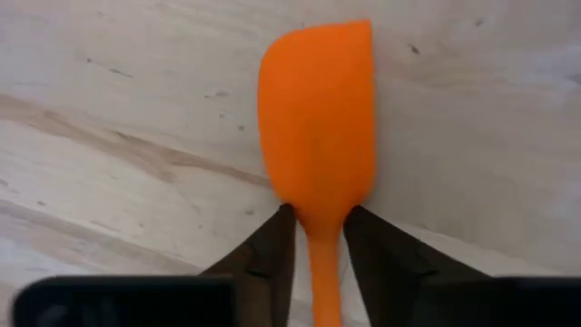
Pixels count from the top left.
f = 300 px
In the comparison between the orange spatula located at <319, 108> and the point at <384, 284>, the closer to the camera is the point at <384, 284>.
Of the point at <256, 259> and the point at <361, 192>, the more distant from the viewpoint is the point at <361, 192>.
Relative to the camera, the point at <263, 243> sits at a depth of seven centimetres.
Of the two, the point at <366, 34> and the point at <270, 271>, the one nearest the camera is the point at <270, 271>.
